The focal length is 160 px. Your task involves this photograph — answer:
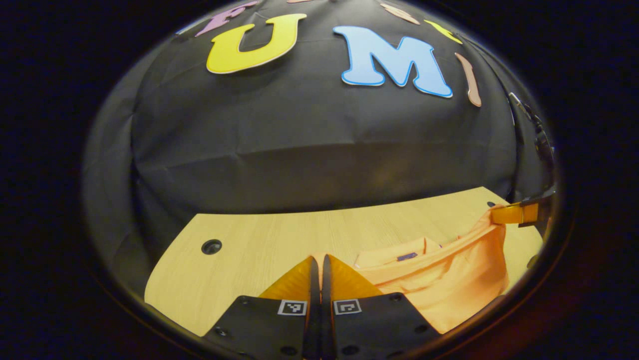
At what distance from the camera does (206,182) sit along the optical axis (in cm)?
40.5

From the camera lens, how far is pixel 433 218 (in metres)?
0.33

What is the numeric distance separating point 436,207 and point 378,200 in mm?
187

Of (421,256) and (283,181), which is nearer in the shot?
(421,256)

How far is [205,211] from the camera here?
1.475 feet

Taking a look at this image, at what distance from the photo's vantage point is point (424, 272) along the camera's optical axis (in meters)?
0.18

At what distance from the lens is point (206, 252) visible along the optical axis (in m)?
0.26

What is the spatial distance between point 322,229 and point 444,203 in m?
0.39

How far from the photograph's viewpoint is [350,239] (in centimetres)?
30.9

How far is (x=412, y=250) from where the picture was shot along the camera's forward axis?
24.5 centimetres

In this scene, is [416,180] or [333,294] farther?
[416,180]

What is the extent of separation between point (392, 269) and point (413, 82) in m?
0.51

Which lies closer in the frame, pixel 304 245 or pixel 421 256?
pixel 421 256

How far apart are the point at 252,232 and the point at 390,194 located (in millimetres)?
389

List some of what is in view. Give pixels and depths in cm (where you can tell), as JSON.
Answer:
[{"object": "wooden table", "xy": [259, 240], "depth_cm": 31.3}, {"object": "orange shirt", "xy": [449, 285]}]

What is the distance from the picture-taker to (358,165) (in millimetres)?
396

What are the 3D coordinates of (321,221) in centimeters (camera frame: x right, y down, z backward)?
(0.5, 10.0, -37.5)

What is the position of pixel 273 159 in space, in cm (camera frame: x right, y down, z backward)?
(-11.4, -7.2, -38.5)
